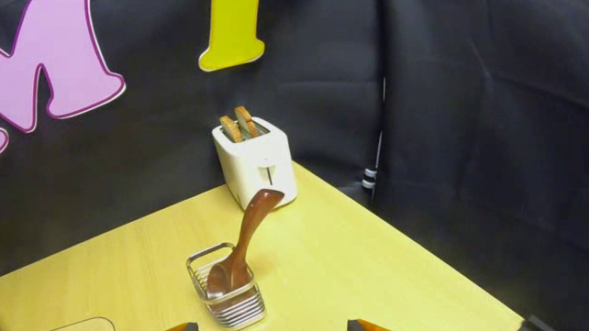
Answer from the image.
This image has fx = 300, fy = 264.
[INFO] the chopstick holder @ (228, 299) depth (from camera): 313 mm
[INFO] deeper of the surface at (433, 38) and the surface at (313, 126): The surface at (313, 126)
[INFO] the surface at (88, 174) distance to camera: 503 mm
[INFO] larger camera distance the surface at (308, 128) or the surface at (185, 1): The surface at (308, 128)
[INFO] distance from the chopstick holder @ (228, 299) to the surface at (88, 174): 431 mm
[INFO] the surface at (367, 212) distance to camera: 567 mm
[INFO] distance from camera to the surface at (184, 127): 609 mm
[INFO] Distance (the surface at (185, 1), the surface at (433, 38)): 503 mm
